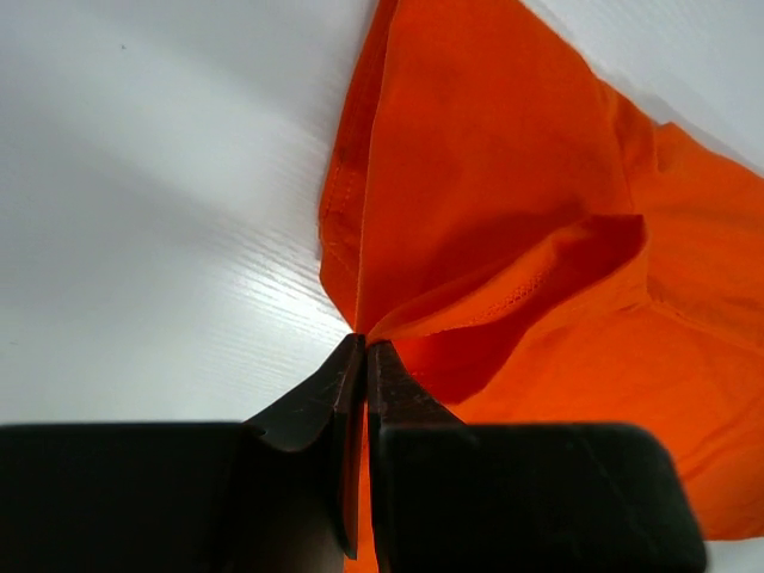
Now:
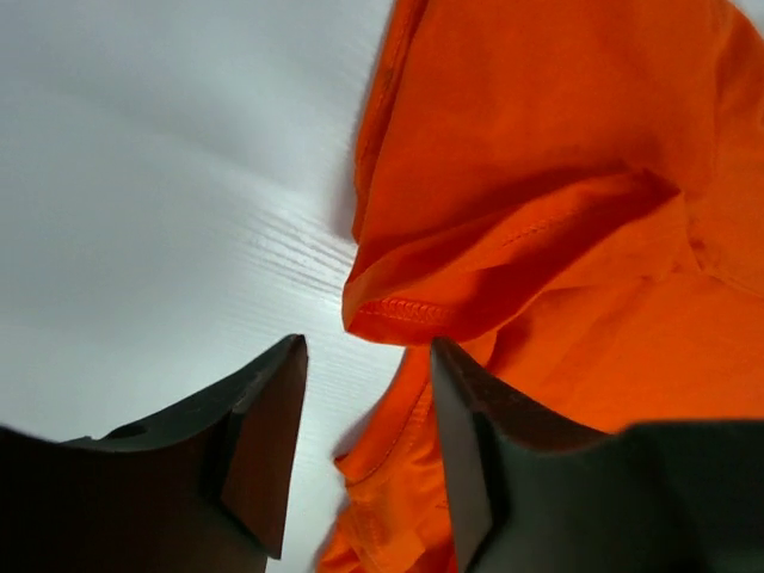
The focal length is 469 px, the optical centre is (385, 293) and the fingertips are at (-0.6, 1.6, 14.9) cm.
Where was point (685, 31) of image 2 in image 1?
[582, 102]
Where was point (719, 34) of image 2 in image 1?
[609, 102]
